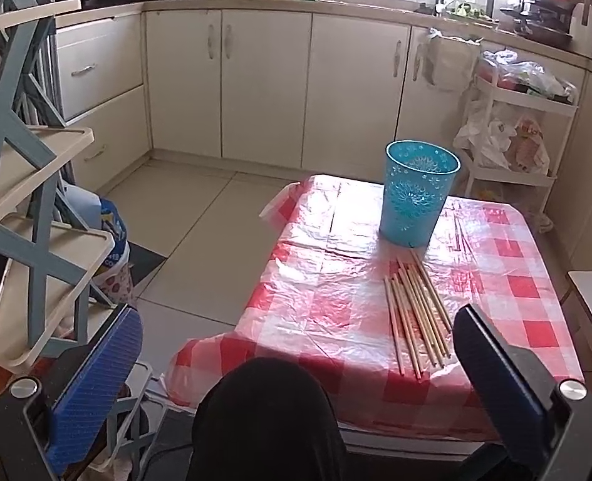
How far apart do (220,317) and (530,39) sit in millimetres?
1480

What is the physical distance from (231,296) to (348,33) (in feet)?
3.333

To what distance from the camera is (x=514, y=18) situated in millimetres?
1198

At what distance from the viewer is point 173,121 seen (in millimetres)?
1654

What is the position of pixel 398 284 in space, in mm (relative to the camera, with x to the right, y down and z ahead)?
(162, 71, 598)

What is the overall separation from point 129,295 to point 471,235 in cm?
81.9

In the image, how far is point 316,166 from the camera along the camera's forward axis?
5.377ft

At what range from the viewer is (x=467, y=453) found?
74.7 centimetres

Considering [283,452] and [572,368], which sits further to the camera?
[572,368]

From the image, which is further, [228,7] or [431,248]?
[228,7]

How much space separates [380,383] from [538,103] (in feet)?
3.480

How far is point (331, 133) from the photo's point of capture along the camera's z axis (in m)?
1.527

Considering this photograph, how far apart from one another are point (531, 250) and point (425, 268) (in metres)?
0.258

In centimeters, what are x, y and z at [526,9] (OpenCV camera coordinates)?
(111.0, -106.1, 134.7)

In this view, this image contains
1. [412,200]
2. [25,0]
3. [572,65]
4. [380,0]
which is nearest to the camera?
[25,0]

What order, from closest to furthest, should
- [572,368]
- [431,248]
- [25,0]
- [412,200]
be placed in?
[25,0]
[572,368]
[412,200]
[431,248]

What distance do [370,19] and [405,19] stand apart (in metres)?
0.128

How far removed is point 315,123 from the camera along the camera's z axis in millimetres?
1518

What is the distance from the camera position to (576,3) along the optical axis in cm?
107.7

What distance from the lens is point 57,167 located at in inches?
14.01

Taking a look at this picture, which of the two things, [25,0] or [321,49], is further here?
[321,49]

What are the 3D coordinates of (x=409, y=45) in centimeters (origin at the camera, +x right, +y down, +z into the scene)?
(42.0, -70.6, 124.1)

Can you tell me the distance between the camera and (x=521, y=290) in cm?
58.1
